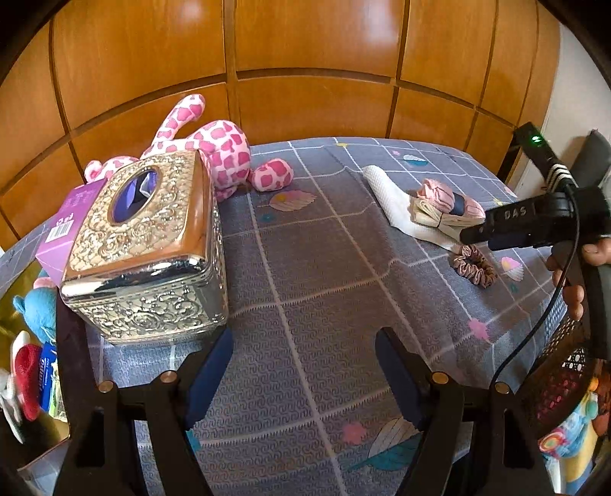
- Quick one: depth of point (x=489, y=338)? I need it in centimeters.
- The camera is 18.5 centimeters from point (x=489, y=338).
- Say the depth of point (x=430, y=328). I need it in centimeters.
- Its depth is about 19.8 centimeters.
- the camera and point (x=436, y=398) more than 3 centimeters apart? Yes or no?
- yes
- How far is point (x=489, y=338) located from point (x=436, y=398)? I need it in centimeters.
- approx 20.0 centimeters
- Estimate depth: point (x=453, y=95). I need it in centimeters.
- I'd estimate 45.7 centimeters.
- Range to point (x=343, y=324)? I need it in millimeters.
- The depth is 203 millimeters.
